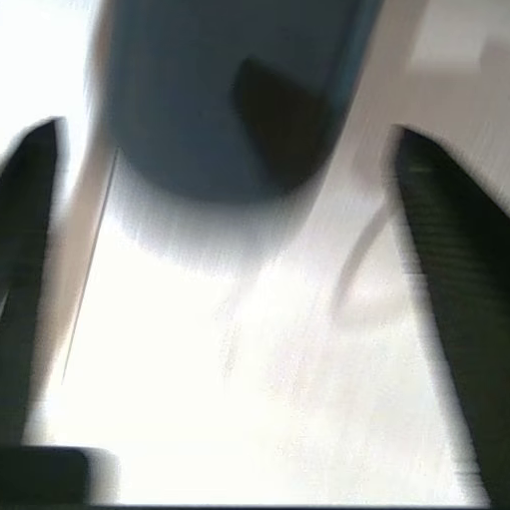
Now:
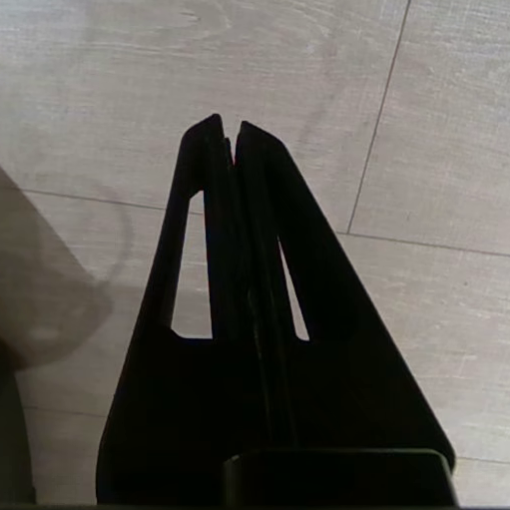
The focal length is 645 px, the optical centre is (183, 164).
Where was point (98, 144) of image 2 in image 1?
out of view
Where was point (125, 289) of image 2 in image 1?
out of view
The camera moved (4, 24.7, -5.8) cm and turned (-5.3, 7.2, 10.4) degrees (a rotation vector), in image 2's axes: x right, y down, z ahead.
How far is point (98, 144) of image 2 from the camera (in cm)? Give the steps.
In image 1: out of view, so can't triangulate
Estimated depth ≈ 44.7 cm
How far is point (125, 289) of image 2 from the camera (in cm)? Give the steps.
In image 1: out of view, so can't triangulate
Estimated depth ≈ 48.6 cm
